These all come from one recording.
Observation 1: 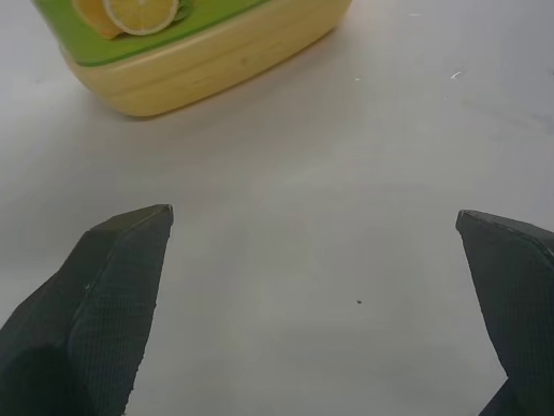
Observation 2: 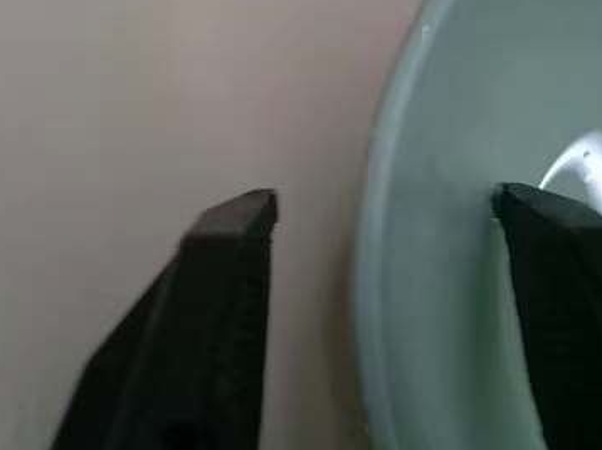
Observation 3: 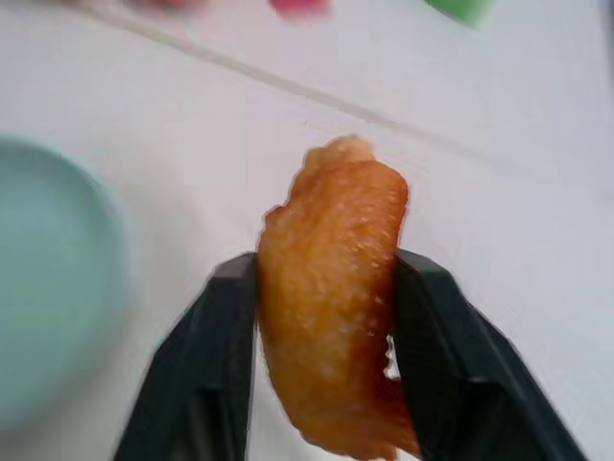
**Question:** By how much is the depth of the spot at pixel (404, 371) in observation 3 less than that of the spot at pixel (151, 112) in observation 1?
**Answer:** 0.126 metres

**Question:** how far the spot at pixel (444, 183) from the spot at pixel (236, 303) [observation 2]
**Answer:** 0.033 metres

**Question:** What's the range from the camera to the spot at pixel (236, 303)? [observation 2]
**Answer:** 0.072 metres

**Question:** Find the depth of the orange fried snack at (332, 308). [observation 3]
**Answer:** 0.080 metres

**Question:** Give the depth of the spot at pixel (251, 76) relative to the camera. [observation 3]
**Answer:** 0.289 metres

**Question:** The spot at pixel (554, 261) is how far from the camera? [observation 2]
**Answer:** 0.074 metres

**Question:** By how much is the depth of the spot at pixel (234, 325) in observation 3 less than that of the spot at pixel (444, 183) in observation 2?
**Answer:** 0.022 metres

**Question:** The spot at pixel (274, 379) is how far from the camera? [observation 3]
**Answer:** 0.088 metres

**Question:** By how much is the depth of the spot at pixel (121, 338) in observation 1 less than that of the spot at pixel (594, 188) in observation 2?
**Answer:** 0.039 metres

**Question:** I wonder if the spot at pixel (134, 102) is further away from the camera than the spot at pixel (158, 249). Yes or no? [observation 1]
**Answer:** yes

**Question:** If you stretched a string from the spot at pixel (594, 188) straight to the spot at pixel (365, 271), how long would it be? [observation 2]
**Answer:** 0.056 metres

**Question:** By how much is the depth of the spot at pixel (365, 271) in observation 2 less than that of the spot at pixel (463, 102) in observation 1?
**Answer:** 0.123 metres

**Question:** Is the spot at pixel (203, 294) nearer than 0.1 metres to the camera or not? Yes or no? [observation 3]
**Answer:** yes

